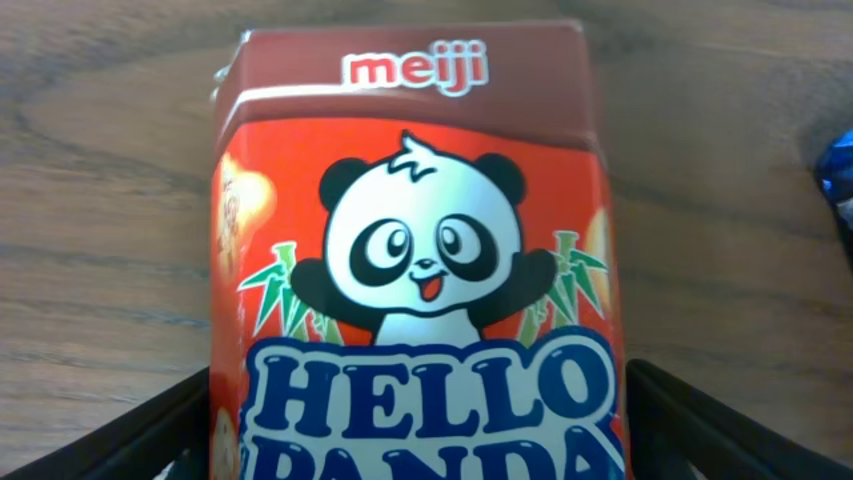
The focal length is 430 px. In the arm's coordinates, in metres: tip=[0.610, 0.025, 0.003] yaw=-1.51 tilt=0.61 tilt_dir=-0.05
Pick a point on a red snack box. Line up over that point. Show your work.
Red snack box: at (416, 362)
Spot straight below the gripper: (421, 396)
Offset right in the image ≈ -0.002 m
Offset up in the image ≈ 0.010 m
Image right, in the arm's axes = (cos(yaw), sin(yaw)) = (cos(-1.51), sin(-1.51)) = (0.061, -0.998)
Image up, in the arm's axes = (-sin(yaw), cos(yaw)) = (0.998, 0.061)
Move = offset right × image right + offset up × image up = -0.002 × (0.061, -0.998) + 0.010 × (0.998, 0.061) = (0.010, 0.003) m
Goal = tip + move = (0.610, 0.025) + (0.010, 0.003) = (0.620, 0.028) m
Length of the move = √(0.010² + 0.003²) = 0.010 m
Lined up before moving (within 0.02 m)? 0.010 < 0.02, so yes
